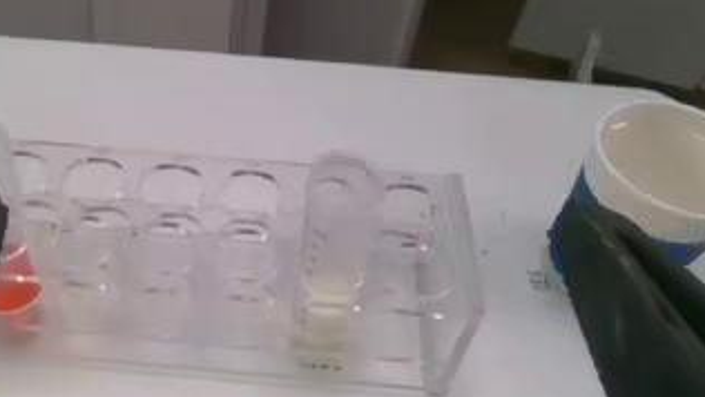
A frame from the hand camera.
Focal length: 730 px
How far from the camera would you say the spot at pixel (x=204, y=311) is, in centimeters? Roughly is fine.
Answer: Approximately 33 centimeters
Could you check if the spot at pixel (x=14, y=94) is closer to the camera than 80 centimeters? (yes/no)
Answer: Yes
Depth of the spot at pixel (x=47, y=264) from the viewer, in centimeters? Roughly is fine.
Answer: Approximately 30 centimeters
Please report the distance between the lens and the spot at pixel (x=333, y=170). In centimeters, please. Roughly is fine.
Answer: Approximately 28 centimeters
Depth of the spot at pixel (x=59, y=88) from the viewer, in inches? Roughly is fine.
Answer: Approximately 18 inches
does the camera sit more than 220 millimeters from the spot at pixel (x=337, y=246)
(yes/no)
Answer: Yes
